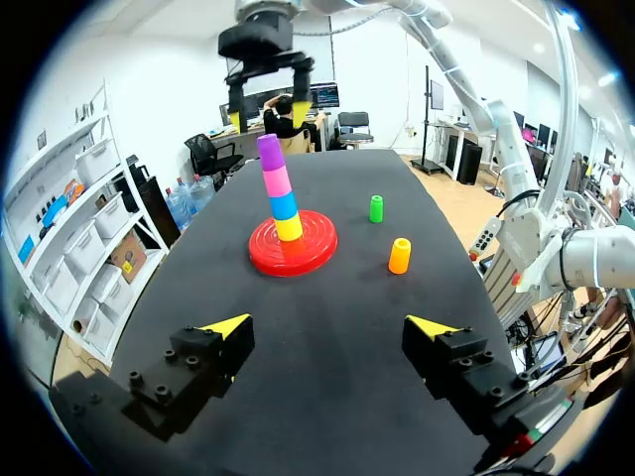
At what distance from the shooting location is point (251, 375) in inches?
8.39

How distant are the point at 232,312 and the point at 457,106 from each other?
383.9cm

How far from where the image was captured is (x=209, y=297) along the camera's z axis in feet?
1.028

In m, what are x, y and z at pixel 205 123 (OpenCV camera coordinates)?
(-1.760, -1.725, 2.296)

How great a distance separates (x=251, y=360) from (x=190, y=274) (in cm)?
23.8

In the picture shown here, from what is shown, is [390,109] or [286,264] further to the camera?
[390,109]

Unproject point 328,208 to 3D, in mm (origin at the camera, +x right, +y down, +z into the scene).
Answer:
(4, -81, 500)

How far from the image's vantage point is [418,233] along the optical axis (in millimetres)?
403

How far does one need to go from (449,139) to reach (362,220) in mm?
2888

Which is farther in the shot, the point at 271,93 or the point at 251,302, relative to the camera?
the point at 271,93

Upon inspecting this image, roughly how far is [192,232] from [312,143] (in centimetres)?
189.7

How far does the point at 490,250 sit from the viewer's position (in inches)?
51.36

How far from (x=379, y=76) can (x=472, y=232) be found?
262.7 centimetres

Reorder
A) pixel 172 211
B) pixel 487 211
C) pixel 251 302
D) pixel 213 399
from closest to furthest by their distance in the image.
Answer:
pixel 213 399 < pixel 251 302 < pixel 172 211 < pixel 487 211

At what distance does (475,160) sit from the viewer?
2094 mm

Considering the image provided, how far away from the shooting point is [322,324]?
0.270 m

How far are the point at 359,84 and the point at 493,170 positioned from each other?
273.7 centimetres

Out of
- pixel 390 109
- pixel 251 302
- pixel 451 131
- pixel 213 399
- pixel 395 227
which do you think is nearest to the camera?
pixel 213 399

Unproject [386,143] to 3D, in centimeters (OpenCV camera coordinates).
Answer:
(97.7, -163.7, 308.6)

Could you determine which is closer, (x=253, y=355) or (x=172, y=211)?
(x=253, y=355)

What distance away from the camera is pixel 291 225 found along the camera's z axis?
363mm

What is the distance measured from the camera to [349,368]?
8.58 inches

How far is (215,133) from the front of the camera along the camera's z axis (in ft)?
7.714
